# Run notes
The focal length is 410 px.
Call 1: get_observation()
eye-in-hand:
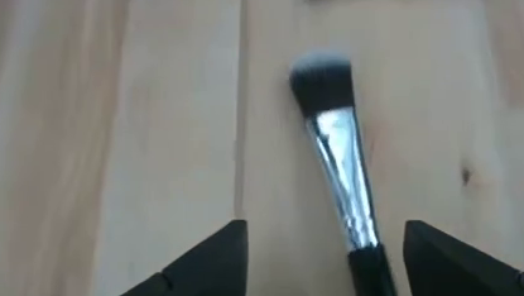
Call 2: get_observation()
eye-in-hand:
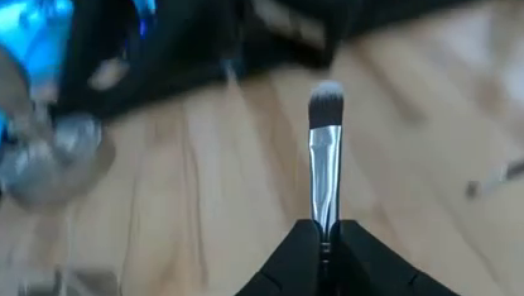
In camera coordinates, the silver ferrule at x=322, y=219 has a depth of 4.1 in.
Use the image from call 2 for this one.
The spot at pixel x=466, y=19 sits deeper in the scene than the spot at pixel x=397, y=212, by 8.6 in.
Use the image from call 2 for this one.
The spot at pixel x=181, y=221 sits 15.6 in from the camera.
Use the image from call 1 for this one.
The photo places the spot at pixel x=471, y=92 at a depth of 5.7 in.
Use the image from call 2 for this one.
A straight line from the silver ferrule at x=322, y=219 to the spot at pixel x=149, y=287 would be 11.1 in long.
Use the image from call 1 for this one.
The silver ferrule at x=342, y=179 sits 5.2 in from the camera.
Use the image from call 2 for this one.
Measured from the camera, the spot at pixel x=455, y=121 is 15.8 in away.
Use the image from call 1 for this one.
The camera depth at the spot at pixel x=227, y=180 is 5.4 in.
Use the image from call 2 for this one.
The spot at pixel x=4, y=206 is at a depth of 19.5 in.
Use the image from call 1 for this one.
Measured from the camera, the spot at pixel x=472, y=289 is 2.7 in away.
